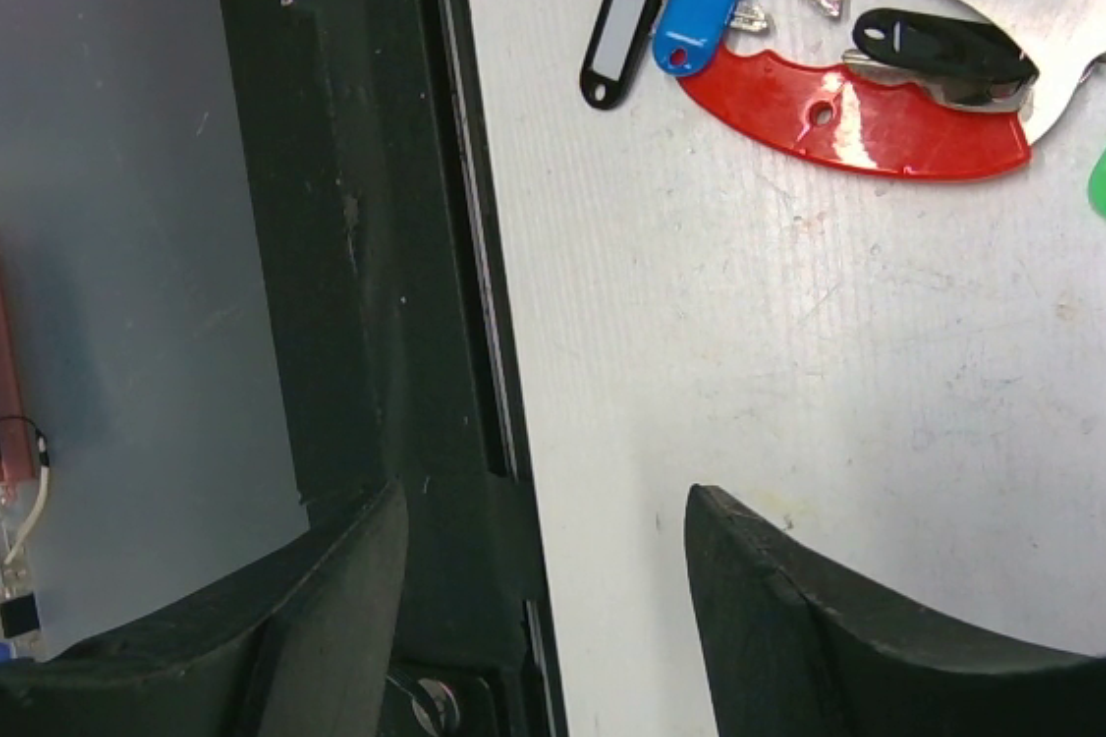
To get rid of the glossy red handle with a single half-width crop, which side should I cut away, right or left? right
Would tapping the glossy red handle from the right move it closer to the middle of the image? yes
